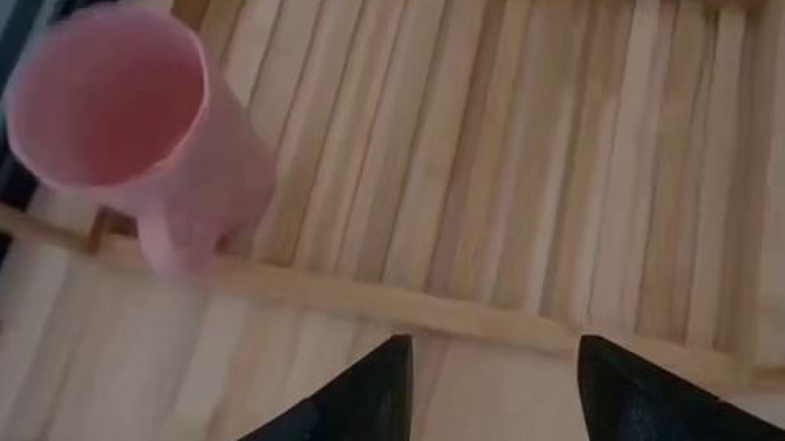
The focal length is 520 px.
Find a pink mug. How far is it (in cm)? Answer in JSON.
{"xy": [129, 132], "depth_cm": 26.0}
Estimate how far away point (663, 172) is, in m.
0.307
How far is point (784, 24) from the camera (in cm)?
30.3
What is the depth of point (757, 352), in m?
0.277
